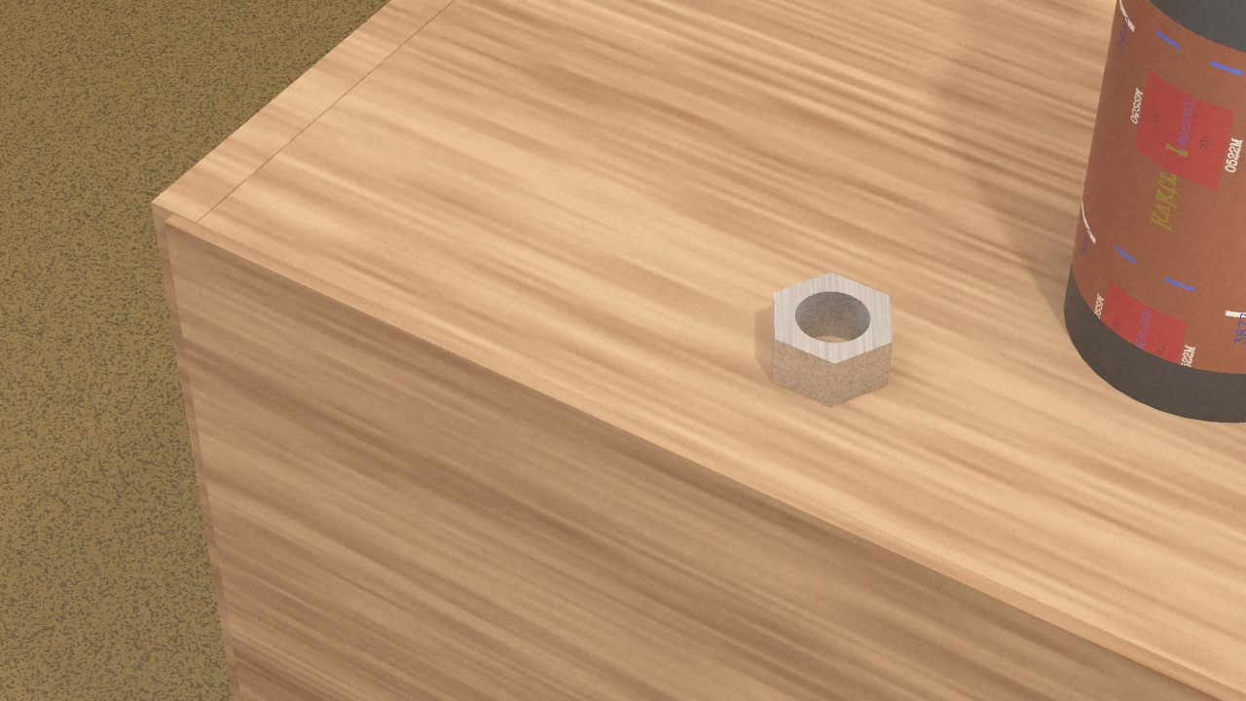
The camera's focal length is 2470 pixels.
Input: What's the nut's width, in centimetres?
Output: 2.6
